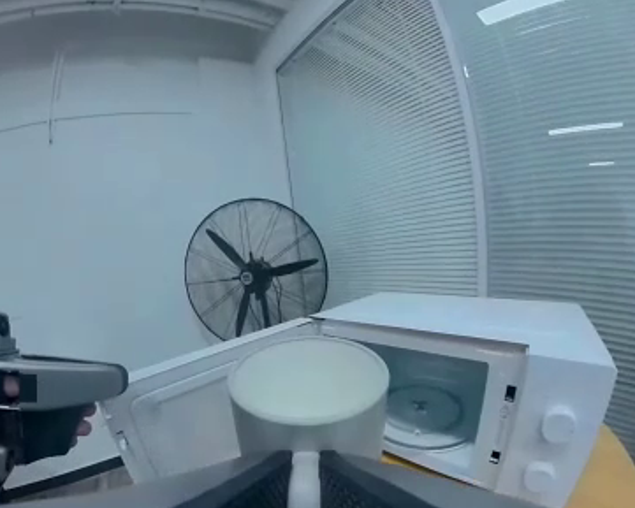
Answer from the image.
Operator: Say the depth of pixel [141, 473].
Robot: About 0.22 m.
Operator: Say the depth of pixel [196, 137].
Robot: About 1.61 m.
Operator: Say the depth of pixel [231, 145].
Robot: About 1.73 m.
